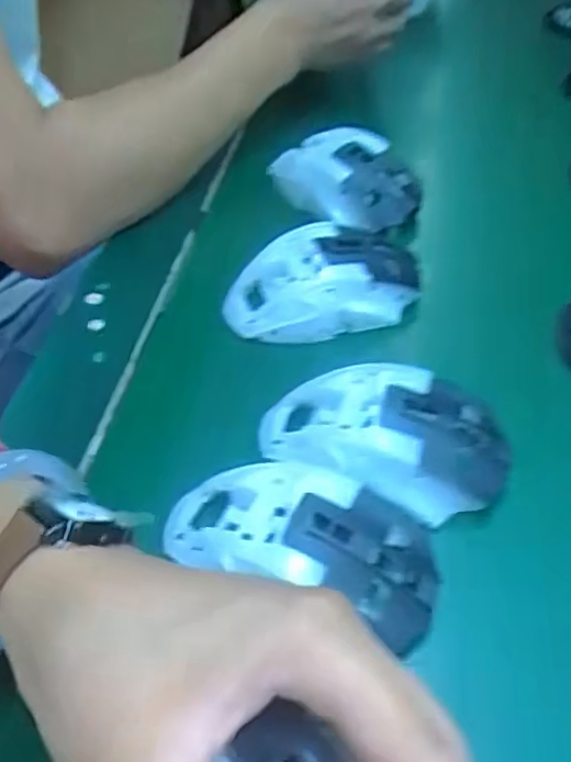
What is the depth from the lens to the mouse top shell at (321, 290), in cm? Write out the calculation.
Edges: (221, 308), (417, 265)
Real size across the line of sight ~ 11.7 cm
Size in pixels = sqrt((417 - 221)**2 + (308 - 265)**2) = 201 px
Focal length ~ 690 px
Depth = focal length * real size / size in pixels = 690 * 11.7 / 201 = 40.2 cm
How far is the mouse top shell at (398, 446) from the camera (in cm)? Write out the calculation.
Edges: (280, 398), (503, 492)
Real size across the line of sight ~ 11.3 cm
Size in pixels = sqrt((503 - 280)**2 + (492 - 398)**2) = 242 px
Depth = focal length * real size / size in pixels = 690 * 11.3 / 242 = 32.2 cm
